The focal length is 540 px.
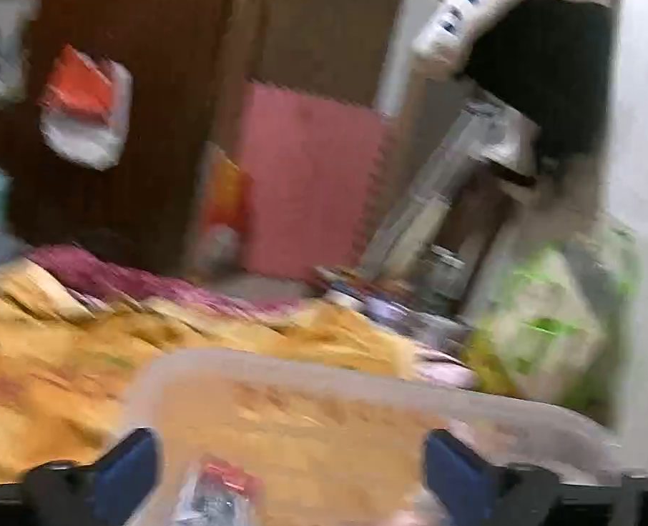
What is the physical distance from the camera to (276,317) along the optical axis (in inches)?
45.42

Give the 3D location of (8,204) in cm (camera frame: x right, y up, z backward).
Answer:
(-142.9, 30.2, -212.8)

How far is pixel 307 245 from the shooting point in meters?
2.81

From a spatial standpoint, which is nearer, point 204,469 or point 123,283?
point 204,469

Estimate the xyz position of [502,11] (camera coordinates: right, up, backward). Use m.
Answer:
(0.368, 0.520, -0.968)

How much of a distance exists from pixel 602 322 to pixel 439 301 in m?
0.72

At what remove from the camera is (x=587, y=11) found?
43.68 inches

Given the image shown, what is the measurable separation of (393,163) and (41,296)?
2.11m

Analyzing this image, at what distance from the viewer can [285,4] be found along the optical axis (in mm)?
2493

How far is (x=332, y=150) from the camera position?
8.870 ft

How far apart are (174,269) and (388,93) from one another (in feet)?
4.69

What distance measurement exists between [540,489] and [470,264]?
4.976 ft

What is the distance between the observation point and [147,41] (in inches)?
79.44

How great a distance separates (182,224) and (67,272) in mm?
1349

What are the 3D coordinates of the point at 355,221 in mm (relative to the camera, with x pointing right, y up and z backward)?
(168, 221, -2820)

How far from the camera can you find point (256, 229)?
9.009 feet

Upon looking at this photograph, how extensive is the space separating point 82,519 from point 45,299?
105.4cm

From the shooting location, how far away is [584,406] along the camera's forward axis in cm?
97.2

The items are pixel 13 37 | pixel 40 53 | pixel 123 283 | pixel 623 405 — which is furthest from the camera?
pixel 13 37

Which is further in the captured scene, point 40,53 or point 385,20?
point 385,20

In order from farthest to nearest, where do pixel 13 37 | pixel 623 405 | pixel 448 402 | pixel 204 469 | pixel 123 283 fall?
pixel 13 37
pixel 123 283
pixel 623 405
pixel 448 402
pixel 204 469

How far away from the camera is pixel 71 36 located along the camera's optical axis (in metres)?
1.97

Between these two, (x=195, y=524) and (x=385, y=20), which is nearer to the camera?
(x=195, y=524)
